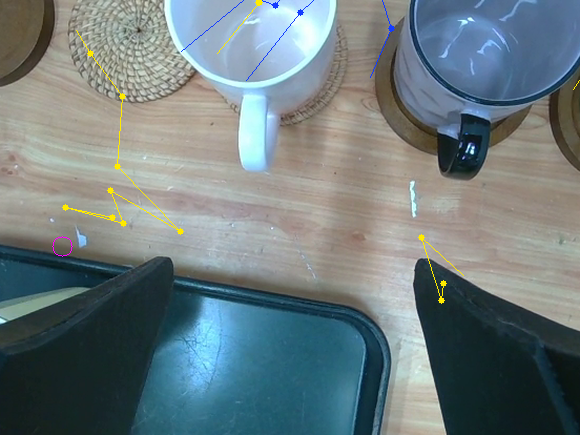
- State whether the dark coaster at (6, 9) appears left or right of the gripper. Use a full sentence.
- Relative to the gripper, the dark coaster at (6, 9) is on the left.
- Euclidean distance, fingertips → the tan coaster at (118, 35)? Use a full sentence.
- The tan coaster at (118, 35) is located 10.1 in from the end effector's fingertips.
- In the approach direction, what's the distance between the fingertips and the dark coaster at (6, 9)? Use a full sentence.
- Along the gripper's pointing direction, the dark coaster at (6, 9) lies ahead of the fingertips by 9.3 in.
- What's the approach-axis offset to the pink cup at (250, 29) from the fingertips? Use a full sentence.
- Only counting the approach direction, the pink cup at (250, 29) is forward of the fingertip plane by 8.3 in.
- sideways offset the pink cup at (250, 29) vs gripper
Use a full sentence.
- Relative to the jaws, the side-to-side position of the pink cup at (250, 29) is 1.4 in left.
